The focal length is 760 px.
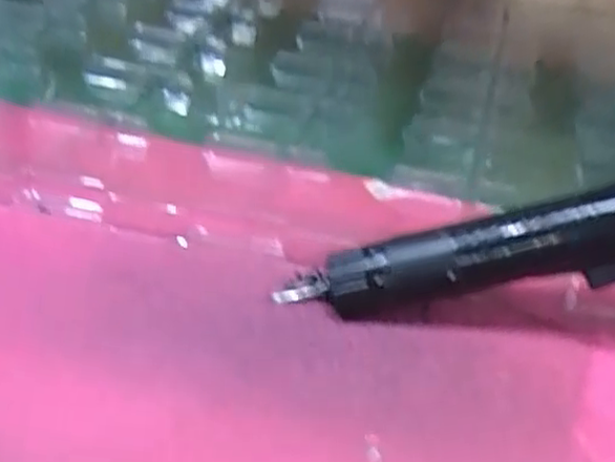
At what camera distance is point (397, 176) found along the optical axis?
0.470 meters

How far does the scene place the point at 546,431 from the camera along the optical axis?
31.6cm

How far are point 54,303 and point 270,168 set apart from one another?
0.155 meters

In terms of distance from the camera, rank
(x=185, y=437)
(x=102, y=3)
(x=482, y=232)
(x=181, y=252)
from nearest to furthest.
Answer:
1. (x=185, y=437)
2. (x=482, y=232)
3. (x=181, y=252)
4. (x=102, y=3)

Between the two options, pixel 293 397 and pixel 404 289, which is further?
pixel 404 289

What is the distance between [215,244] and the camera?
1.359ft

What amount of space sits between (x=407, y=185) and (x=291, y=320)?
136mm

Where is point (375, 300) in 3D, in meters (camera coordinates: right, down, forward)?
(0.033, 0.034, 0.371)

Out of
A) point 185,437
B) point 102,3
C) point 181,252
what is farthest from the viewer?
point 102,3

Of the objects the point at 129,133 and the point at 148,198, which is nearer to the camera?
the point at 148,198

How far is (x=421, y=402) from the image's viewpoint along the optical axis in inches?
13.02

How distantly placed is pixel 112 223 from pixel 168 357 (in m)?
0.099

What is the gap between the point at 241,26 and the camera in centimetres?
67.4

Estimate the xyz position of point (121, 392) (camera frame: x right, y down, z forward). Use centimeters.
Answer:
(-8.0, 7.0, 33.5)

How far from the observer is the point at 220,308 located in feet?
1.259

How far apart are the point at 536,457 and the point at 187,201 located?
22.8 cm

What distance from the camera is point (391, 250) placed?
1.197 feet

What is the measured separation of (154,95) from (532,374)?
1.088 ft

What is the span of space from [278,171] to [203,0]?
274 mm

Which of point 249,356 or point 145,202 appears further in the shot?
point 145,202

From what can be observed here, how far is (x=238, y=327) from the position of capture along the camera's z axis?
373 millimetres

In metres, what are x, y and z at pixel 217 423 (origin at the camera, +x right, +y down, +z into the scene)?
(-0.037, 0.080, 0.320)

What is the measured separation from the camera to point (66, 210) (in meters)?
0.428
